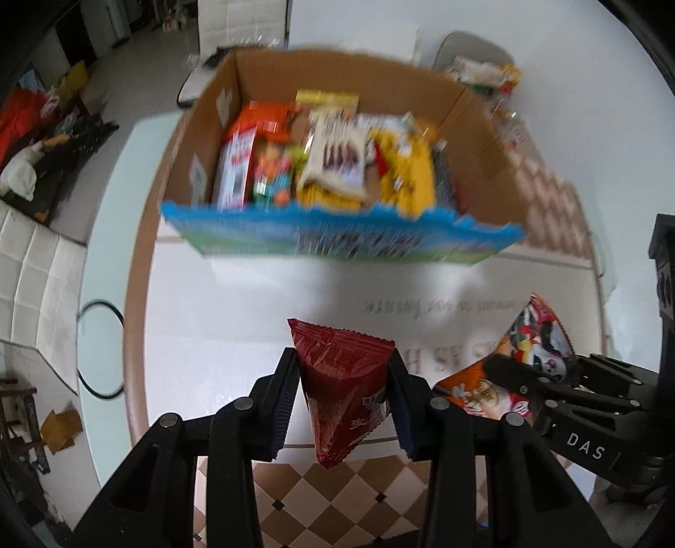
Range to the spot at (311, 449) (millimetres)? 229mm
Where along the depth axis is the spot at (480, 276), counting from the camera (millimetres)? 306mm
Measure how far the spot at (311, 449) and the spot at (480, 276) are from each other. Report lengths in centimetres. 29.2cm
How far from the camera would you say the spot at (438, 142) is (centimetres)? 30.8cm
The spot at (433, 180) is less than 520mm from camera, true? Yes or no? yes
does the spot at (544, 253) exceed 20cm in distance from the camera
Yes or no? yes
